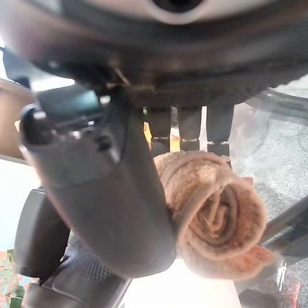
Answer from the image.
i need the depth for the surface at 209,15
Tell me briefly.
Roughly 2 in.
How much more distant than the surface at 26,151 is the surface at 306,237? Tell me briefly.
Around 5 in, I think.
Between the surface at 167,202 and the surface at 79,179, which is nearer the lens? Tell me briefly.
The surface at 79,179 is nearer the lens.
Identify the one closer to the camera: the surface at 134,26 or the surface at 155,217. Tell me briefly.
That's the surface at 134,26.
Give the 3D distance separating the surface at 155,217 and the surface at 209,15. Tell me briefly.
3 in
